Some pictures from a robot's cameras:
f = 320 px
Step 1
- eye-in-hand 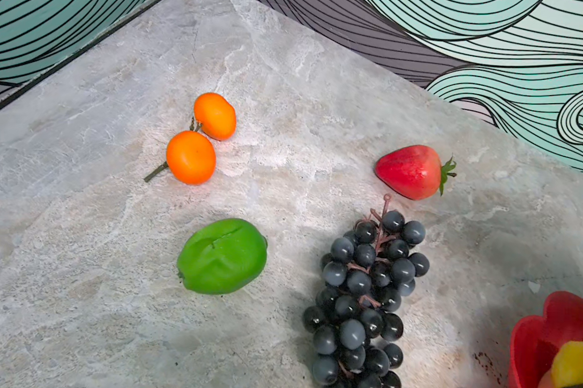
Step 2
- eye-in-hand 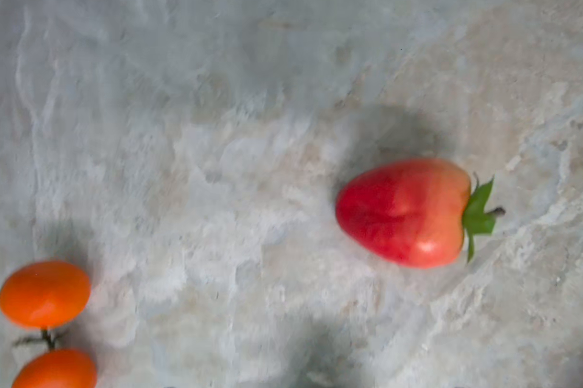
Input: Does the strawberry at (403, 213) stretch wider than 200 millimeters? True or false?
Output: False.
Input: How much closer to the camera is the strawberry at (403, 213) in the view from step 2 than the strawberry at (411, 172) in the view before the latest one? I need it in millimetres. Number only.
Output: 185
